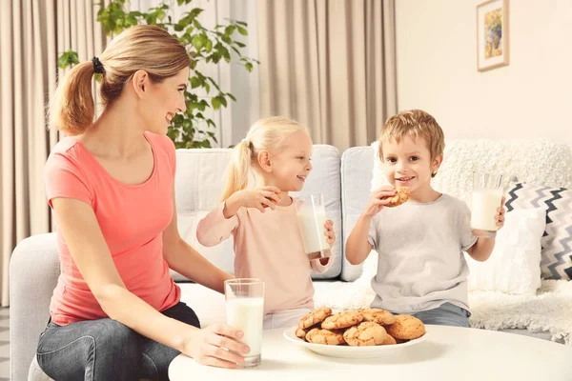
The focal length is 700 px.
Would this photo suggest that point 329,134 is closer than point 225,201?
No

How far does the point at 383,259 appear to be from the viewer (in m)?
2.11

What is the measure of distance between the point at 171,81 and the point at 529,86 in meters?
2.08

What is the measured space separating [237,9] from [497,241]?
315 centimetres

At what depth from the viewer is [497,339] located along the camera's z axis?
1.43m

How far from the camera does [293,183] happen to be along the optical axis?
205 centimetres

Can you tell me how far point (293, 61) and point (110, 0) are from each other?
133 centimetres

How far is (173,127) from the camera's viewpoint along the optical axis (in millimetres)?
4426

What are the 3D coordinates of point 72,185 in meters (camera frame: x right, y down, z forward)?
(-0.47, -0.01, 1.54)

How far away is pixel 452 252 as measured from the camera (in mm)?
2074

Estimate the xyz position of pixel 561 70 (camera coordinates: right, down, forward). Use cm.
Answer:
(118, -51, 298)

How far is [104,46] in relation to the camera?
493 centimetres

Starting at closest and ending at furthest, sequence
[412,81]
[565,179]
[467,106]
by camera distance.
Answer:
[565,179], [467,106], [412,81]

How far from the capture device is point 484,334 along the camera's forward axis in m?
1.48

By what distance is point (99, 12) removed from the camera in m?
4.41

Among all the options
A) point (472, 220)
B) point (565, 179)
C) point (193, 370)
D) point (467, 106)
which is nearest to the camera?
point (193, 370)

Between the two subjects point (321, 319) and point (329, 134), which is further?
point (329, 134)

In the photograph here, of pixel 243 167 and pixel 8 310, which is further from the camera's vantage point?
pixel 8 310

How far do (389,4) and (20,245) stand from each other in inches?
137

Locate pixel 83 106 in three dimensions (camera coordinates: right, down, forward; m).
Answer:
(-0.48, -0.20, 1.65)

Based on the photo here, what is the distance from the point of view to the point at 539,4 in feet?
10.2

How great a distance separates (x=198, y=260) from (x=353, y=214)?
3.76ft

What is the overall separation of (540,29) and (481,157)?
32.1 inches
